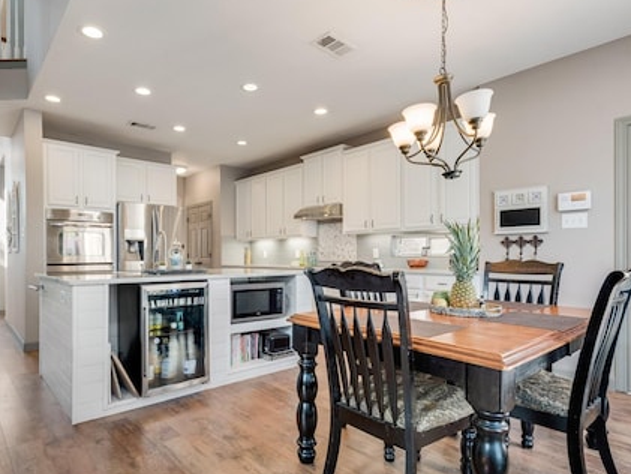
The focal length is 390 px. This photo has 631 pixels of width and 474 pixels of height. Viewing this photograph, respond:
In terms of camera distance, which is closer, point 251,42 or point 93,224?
point 251,42

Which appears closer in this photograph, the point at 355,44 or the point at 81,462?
the point at 81,462

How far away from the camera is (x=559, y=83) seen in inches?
137

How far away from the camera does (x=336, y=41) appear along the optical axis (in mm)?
2931

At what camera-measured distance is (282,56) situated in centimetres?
310

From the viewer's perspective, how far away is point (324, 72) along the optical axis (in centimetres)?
341

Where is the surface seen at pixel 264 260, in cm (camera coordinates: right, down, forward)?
(-93, 43, 674)

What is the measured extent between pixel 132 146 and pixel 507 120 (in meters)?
4.63

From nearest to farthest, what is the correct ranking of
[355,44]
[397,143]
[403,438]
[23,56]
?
[403,438]
[397,143]
[355,44]
[23,56]

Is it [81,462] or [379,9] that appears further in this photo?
[379,9]

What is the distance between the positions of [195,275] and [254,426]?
1.15 meters

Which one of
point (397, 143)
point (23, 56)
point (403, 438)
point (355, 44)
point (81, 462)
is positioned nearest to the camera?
point (403, 438)

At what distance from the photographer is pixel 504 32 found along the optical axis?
9.75ft

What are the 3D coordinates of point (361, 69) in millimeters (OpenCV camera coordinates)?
(359, -1379, 3396)

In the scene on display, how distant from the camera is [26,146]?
3.93 metres

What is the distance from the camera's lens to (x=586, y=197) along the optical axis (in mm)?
3266

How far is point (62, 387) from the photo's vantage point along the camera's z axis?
241cm

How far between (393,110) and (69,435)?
410 cm

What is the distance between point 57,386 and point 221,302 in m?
1.29

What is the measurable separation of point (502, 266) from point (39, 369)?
3.80 m

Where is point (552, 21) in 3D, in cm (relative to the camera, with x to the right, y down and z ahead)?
(155, -142, 288)

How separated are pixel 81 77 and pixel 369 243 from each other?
12.0 ft

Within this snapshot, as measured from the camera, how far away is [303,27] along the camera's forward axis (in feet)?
8.97
